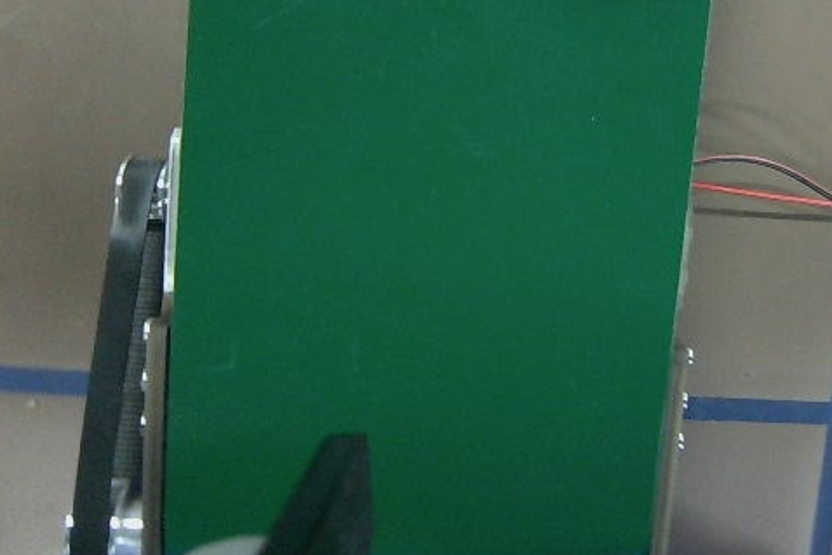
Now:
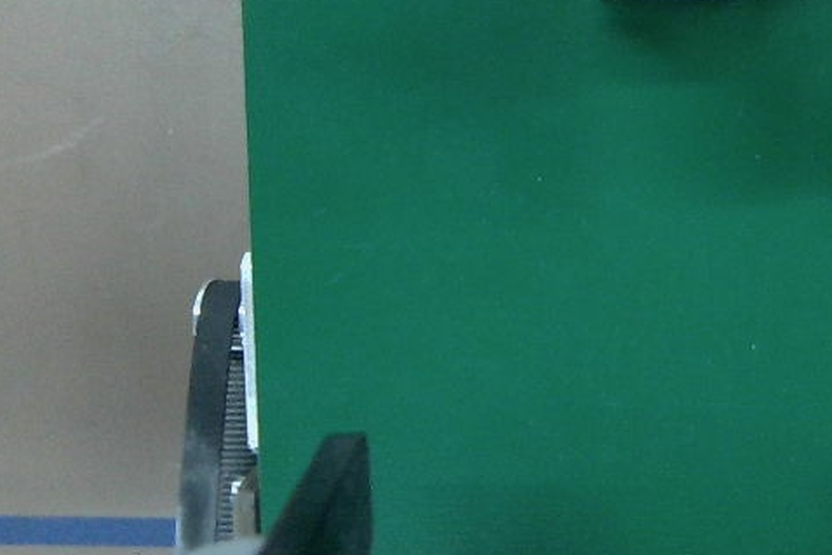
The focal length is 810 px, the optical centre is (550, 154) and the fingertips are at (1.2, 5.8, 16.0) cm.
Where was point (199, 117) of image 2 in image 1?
[125, 13]
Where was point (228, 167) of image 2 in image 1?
[148, 63]
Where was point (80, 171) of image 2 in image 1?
[9, 52]
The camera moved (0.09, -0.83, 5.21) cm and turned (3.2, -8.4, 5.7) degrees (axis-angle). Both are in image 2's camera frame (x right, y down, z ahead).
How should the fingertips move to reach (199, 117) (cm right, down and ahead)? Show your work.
Match in image 1: (125, 13)
Lens distortion: small
Corrected for the turn = (125, 13) rotated by (-3.2, 8.4, -5.7) degrees = (260, 101)
Parallax in x = 260 - 199 = 61 px
Pixels from centre = 260 - 550 = -290 px
Depth = (focal length · move right - pixels from centre · move ahead) / parallax = (810 · 0.09 - (-290) · 5.21) / 61 = (72.9 - (-1510.9)) / 61 = 1583.8 / 61 = 26.0 cm
Right of the camera = (x - centre x) · depth / focal length = (199 - 550) · 26.0 / 810 = -11.3 cm
Down from the camera = (y - centre y) · depth / focal length = (117 - 154) · 26.0 / 810 = -1.2 cm
From the fingertips = (right, down, depth) - fingertips = (-11.3, -1.2, 26.0) - (1.2, 5.8, 16.0) = (-12.5, -7.0, 10.0) cm
Between the fingers? no
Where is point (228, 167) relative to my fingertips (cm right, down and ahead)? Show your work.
Match in image 1: (148, 63)
Lens distortion: small
Corrected for the turn = (148, 63) rotated by (-3.2, 8.4, -5.7) degrees = (283, 145)
Parallax in x = 283 - 228 = 55 px
Pixels from centre = 283 - 550 = -267 px
Depth = (focal length · move right - pixels from centre · move ahead) / parallax = (810 · 0.09 - (-267) · 5.21) / 55 = (72.9 - (-1391.07)) / 55 = 1463.97 / 55 = 26.6 cm
Right of the camera = (x - centre x) · depth / focal length = (228 - 550) · 26.6 / 810 = -10.6 cm
Down from the camera = (y - centre y) · depth / focal length = (167 - 154) · 26.6 / 810 = 0.4 cm
From the fingertips = (right, down, depth) - fingertips = (-10.6, 0.4, 26.6) - (1.2, 5.8, 16.0) = (-11.8, -5.4, 10.6) cm
Between the fingers? no
